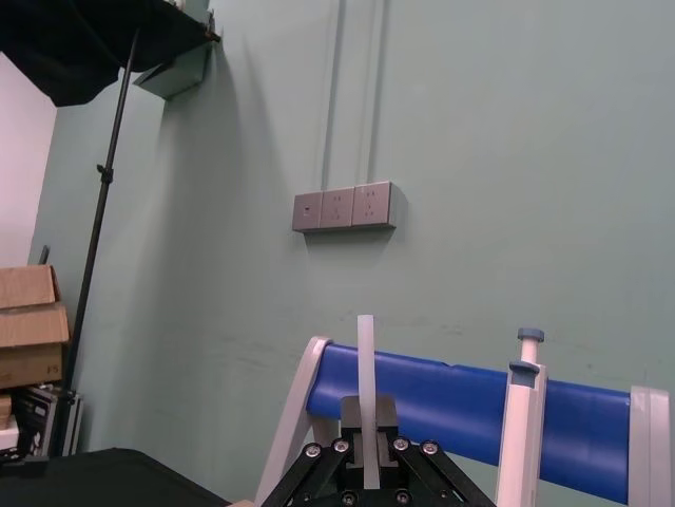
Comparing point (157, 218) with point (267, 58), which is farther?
point (157, 218)

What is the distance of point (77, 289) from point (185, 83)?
105.2cm

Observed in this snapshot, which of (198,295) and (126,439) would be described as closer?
(198,295)

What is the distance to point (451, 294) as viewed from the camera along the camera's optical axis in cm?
75.8

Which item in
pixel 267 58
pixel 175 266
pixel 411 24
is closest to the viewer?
pixel 411 24

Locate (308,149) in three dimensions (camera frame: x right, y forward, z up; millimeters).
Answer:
(-83, 1045, 279)

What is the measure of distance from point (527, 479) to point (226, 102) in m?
1.318

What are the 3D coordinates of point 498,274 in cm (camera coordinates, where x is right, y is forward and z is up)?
(26.9, 71.2, -2.4)

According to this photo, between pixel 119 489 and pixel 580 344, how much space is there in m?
0.729

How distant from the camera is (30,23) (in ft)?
3.466

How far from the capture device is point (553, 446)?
28.3 cm

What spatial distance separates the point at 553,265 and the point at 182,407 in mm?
1046

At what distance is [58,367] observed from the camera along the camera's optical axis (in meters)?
1.624

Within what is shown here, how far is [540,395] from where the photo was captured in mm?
284

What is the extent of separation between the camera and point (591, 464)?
26.9 cm

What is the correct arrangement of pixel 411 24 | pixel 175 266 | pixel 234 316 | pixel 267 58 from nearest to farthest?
pixel 411 24 → pixel 234 316 → pixel 267 58 → pixel 175 266

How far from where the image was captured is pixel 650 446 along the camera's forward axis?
25.4 cm

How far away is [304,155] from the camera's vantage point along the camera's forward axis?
1.052 m

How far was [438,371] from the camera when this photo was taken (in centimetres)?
35.0

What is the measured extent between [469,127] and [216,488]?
1044 mm

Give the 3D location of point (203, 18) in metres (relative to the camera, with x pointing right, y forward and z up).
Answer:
(-0.469, 1.392, 0.817)

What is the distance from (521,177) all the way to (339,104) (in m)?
0.493

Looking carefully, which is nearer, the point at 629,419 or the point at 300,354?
the point at 629,419
